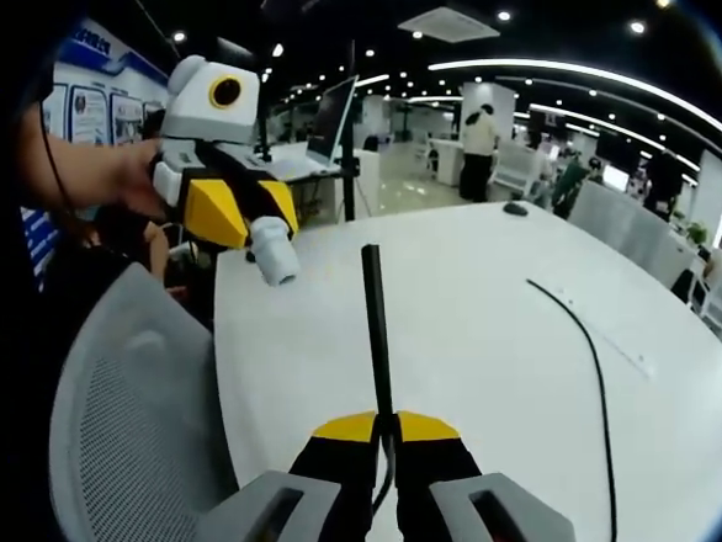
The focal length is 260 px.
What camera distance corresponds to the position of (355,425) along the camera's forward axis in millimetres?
84

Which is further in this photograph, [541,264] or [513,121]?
[513,121]

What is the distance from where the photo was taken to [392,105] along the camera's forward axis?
5108 mm

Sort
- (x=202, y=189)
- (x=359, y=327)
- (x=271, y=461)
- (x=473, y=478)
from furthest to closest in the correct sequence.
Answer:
(x=359, y=327) → (x=271, y=461) → (x=202, y=189) → (x=473, y=478)

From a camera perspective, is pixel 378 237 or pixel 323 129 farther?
pixel 323 129

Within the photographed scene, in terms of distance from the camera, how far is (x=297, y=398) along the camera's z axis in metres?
0.26

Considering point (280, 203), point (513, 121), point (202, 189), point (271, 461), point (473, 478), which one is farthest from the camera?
point (513, 121)

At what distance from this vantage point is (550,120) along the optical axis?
2306 millimetres

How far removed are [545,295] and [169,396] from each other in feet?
2.01

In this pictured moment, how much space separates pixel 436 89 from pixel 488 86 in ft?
4.08

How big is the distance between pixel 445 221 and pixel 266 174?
0.63 m

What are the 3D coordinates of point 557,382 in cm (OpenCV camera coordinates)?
(26.2, 14.6, 25.2)

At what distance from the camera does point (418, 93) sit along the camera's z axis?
5.02 meters

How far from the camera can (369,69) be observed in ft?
15.03

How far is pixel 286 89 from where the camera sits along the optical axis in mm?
4590

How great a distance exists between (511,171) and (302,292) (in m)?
3.10

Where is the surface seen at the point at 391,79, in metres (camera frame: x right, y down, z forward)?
(0.618, -4.500, 4.868)

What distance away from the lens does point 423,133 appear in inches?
202.33

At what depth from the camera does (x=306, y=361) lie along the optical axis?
1.014 feet

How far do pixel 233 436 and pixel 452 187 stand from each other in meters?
4.26

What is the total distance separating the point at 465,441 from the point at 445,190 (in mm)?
4012

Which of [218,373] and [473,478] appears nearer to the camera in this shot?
[473,478]

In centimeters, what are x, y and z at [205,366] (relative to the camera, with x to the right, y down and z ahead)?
(-21.4, 12.5, 29.2)
